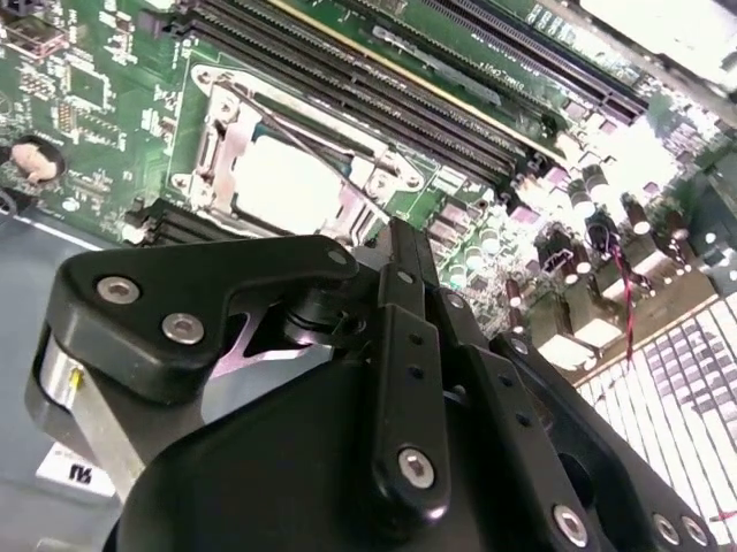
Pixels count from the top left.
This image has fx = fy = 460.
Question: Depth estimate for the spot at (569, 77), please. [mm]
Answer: Around 152 millimetres.

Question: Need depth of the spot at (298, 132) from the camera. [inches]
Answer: Around 7.3 inches.

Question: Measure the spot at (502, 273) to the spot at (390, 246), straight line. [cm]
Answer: Around 10.5 centimetres.

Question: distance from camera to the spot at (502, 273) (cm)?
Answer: Around 22.8 centimetres.

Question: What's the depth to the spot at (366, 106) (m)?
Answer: Around 0.175 metres.

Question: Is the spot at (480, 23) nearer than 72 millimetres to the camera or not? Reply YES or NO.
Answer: NO.

